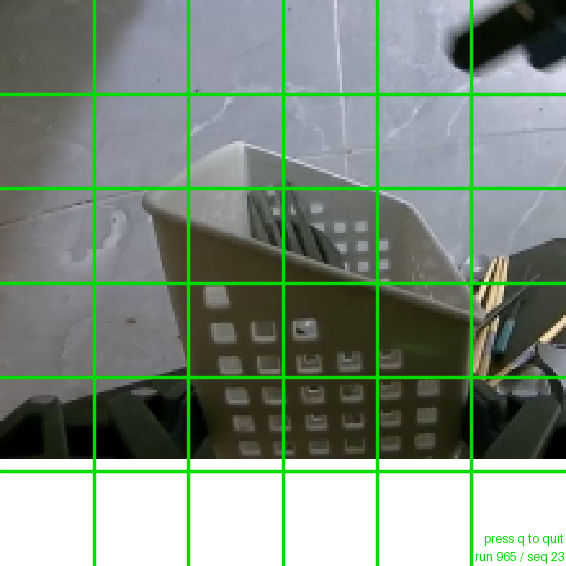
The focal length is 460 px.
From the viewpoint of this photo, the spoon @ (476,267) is 44.6cm away.
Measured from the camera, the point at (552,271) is 43.0cm away.
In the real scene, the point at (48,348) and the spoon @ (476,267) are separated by 40.0cm, point to point.
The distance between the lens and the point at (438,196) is 41.7cm.
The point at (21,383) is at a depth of 29.2cm.
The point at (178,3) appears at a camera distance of 28.6cm.
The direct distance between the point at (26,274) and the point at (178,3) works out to 20.9cm.
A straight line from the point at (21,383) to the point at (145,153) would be 19.2cm long.
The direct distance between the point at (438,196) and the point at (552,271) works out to 15.7cm.
